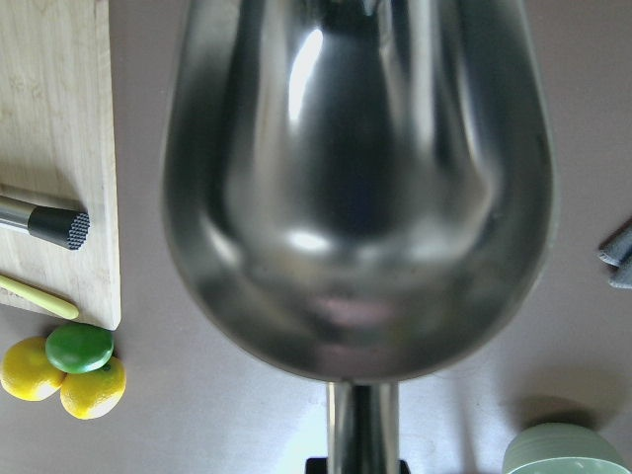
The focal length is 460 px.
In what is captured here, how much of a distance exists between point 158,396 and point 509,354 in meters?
0.423

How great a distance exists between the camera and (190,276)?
0.556 ft

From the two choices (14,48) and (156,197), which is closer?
(14,48)

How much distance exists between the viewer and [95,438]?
684 millimetres

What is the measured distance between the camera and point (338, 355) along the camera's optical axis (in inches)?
5.42

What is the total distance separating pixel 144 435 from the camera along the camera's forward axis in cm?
65.8

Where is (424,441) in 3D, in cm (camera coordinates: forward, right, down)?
(58.5, 13.7, 26.5)

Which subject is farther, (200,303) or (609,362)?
(609,362)

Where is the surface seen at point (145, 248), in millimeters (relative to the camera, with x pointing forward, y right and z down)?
(416, -156, 12)

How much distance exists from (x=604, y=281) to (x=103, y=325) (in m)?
0.475

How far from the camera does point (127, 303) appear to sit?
0.470 meters

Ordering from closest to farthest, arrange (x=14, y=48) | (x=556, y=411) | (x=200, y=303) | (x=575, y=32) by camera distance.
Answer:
(x=200, y=303) → (x=575, y=32) → (x=14, y=48) → (x=556, y=411)

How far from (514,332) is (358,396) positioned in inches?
14.28

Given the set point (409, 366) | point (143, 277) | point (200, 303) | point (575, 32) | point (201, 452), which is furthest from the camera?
point (201, 452)

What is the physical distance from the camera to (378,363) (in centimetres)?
13.8

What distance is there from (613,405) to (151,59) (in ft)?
1.832

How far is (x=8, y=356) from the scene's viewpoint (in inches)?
19.05

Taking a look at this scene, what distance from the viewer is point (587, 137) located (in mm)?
305

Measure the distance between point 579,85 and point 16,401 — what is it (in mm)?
762

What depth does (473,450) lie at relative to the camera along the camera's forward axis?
0.587m

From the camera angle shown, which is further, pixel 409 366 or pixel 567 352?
pixel 567 352

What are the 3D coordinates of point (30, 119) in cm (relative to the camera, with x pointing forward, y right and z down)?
(32.2, -20.3, -8.2)

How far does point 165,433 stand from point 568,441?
51.2cm
